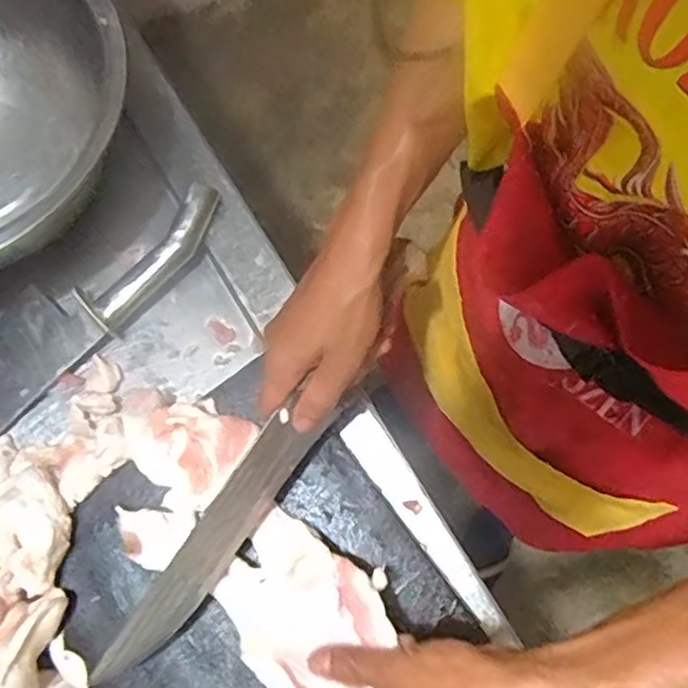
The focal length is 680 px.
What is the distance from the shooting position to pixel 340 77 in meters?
1.666

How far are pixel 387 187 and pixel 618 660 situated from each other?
0.298 m

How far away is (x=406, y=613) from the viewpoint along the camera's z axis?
48.3 centimetres

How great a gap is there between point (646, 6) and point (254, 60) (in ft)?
5.720

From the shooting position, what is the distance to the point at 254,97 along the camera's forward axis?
179.4 cm

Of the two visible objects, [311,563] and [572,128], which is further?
[311,563]

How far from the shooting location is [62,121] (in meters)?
0.661

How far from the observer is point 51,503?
494 mm

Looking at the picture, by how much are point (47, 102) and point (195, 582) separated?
482mm

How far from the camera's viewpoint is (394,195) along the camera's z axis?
43.0 cm

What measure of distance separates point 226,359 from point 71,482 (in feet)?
0.512

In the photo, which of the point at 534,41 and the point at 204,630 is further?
the point at 204,630

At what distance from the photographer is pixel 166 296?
1.980 feet

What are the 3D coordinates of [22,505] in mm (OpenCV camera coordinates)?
(-233, 117, 493)

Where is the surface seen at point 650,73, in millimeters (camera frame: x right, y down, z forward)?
(105, -92, 230)

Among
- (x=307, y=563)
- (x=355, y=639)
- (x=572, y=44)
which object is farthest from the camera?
(x=307, y=563)

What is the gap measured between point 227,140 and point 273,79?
20.3 cm

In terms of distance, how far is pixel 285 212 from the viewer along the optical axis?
5.341ft

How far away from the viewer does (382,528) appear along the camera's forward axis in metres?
0.504

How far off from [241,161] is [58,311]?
4.182 feet

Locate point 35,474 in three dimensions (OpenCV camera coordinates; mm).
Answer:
(-228, 96, 504)

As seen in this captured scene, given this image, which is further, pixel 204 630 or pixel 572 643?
pixel 204 630

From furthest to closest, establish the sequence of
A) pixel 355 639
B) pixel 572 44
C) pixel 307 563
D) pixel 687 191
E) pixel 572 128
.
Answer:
pixel 307 563 > pixel 355 639 > pixel 572 128 > pixel 572 44 > pixel 687 191
